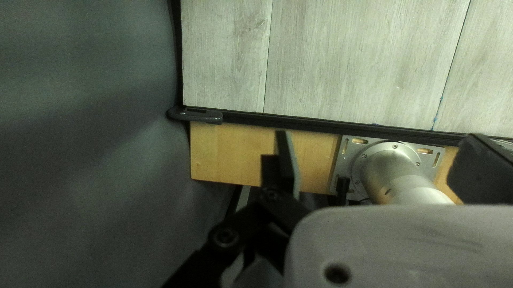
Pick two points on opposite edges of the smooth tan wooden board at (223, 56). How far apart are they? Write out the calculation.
Physical size ≈ 15.4 cm
Edge pixels: (182, 56), (267, 56)
Size in the image = 267 - 182 = 85 px
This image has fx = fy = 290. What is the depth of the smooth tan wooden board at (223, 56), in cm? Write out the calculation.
Depth = focal length × physical size / size in the image = 290 × 15.4 / 85 = 52.5 cm
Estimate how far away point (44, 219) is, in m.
0.274
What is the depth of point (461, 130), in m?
0.513
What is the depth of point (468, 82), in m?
0.485
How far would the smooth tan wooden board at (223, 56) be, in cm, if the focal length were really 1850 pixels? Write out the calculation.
Depth = focal length × physical size / size in the image = 1850 × 15.4 / 85 = 335.2 cm
